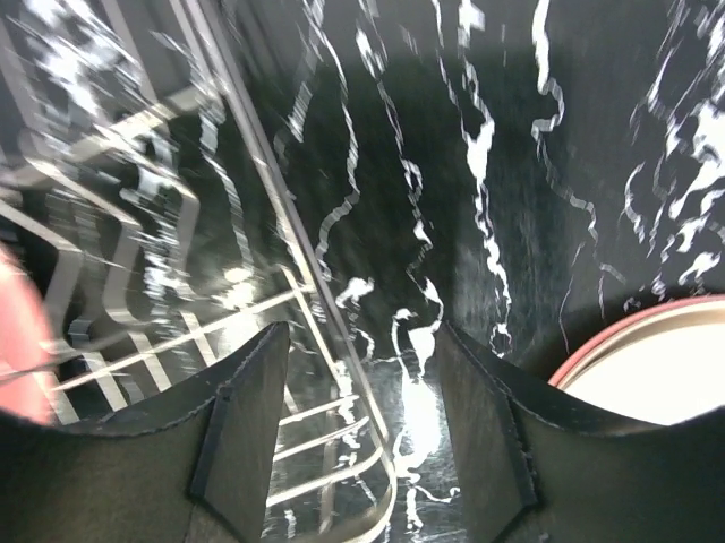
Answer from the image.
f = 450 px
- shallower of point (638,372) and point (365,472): point (638,372)
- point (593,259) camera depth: 9.6 inches
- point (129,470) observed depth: 2.0 inches
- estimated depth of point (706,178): 9.3 inches
